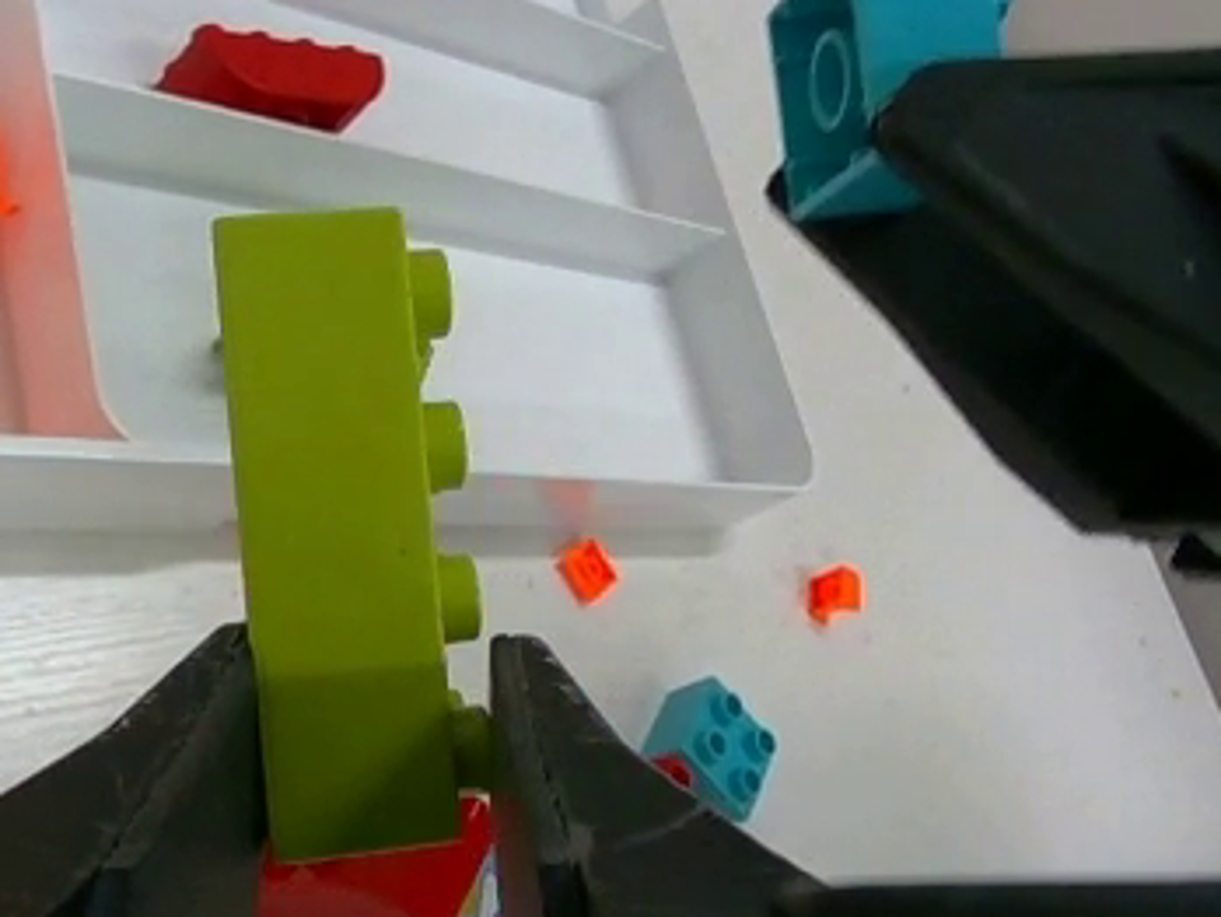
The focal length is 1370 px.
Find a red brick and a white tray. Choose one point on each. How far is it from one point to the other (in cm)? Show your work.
Red brick: at (267, 75), depth ≈ 36.9 cm
White tray: at (204, 481), depth ≈ 31.2 cm
Offset in the image plane ≈ 11.1 cm
Depth offset = 36.9 − 31.2 = 5.7 cm
Straight-line distance = √(offset in the image plane² + depth offset²) = √(11.1² + 5.7²) = 12.5 cm
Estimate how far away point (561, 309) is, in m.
0.46
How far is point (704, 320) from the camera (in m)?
0.50
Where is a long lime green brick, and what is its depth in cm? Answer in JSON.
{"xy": [344, 495], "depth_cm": 13.5}
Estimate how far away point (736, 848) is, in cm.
8.7
